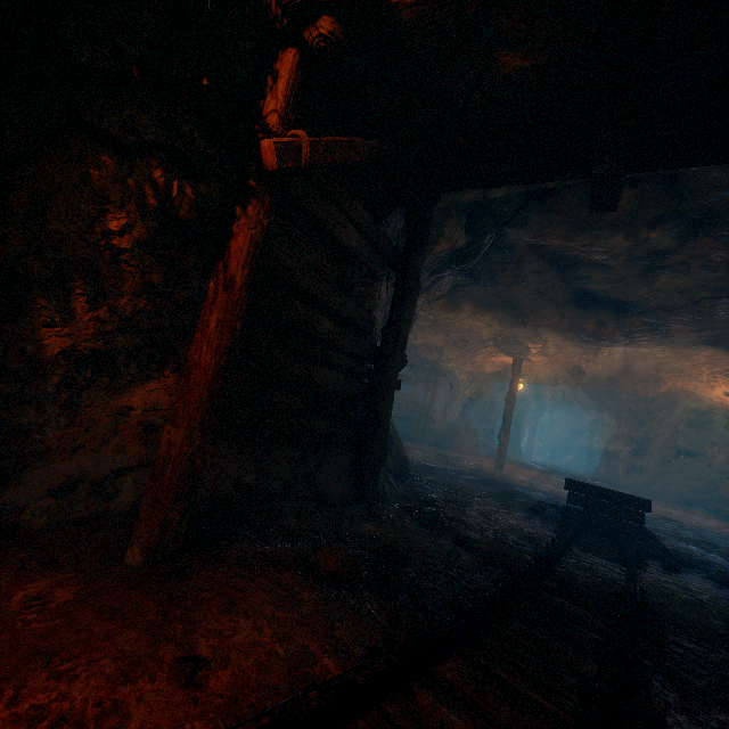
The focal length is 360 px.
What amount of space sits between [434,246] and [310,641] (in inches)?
235

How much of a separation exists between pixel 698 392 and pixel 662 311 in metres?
9.76

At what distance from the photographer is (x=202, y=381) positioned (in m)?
2.38

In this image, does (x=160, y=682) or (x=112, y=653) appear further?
(x=112, y=653)

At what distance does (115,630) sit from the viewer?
1.62 metres

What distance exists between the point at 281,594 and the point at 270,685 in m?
0.55

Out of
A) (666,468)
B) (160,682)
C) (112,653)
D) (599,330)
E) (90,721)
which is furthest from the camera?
(666,468)

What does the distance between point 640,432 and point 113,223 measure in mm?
26903

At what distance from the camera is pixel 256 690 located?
4.79 feet

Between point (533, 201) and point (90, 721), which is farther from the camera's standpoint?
point (533, 201)

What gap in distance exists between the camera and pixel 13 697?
4.11 feet

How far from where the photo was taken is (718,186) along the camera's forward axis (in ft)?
15.5

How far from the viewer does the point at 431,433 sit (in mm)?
20781

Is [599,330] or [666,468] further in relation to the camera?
[666,468]

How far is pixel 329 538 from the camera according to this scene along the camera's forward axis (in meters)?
3.52

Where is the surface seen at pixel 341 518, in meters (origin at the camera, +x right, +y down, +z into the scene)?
(-0.25, 1.64, 3.86)

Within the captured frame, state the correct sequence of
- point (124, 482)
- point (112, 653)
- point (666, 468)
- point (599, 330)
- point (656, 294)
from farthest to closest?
point (666, 468)
point (599, 330)
point (656, 294)
point (124, 482)
point (112, 653)

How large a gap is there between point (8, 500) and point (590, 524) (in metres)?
7.19

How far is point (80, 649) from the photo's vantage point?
1.49 meters

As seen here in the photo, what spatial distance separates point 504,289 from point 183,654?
9.14m

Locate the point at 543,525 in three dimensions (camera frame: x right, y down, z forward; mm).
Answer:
(2859, 2568, 5809)

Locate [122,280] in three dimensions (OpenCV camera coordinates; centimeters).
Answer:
(-163, -56, 246)

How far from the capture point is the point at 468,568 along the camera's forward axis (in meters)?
3.50
